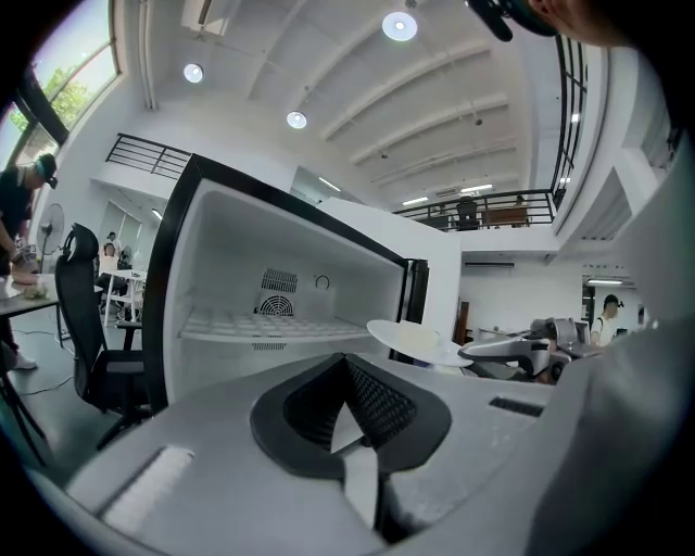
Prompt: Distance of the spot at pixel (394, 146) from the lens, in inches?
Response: roughly 167.4 in

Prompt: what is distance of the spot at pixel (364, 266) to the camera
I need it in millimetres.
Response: roughly 367 mm

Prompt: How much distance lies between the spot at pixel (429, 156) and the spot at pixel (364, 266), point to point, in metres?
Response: roughly 6.091 m

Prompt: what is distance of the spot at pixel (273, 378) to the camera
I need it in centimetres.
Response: roughly 7.1 cm

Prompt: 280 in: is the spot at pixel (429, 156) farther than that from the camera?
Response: no

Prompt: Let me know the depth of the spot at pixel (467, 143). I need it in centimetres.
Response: roughly 335.0 cm

